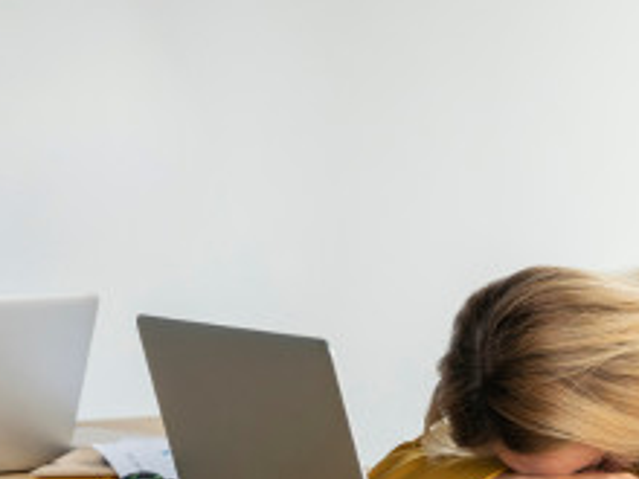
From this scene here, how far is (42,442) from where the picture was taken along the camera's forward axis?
2551mm

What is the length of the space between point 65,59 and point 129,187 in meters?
0.32

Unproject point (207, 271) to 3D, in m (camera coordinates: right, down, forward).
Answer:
(-0.26, 0.07, 4.03)

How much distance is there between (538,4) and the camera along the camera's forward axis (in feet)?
14.3

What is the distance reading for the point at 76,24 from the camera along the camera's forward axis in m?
3.88

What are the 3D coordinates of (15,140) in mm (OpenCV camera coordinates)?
(-661, -219, 3832)

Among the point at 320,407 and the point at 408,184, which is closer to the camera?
the point at 320,407

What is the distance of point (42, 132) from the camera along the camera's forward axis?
3856mm

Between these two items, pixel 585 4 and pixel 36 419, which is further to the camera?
pixel 585 4

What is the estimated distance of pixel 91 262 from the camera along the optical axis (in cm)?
391

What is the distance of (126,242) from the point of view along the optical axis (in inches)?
155

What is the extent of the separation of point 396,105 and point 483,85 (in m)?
0.25

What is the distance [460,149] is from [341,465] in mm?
2871

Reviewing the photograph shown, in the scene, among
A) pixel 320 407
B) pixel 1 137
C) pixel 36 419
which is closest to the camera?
pixel 320 407

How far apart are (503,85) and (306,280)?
73 cm

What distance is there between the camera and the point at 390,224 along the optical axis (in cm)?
422

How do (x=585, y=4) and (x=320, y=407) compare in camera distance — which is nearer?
(x=320, y=407)

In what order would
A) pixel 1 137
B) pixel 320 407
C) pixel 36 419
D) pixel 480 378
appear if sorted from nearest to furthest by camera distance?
pixel 320 407 → pixel 480 378 → pixel 36 419 → pixel 1 137

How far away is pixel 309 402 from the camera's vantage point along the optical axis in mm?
1492

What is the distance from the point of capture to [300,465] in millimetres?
1538

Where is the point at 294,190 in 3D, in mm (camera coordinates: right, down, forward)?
(-58, -119, 4114)

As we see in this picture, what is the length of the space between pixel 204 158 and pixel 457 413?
221 centimetres

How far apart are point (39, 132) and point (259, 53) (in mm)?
561
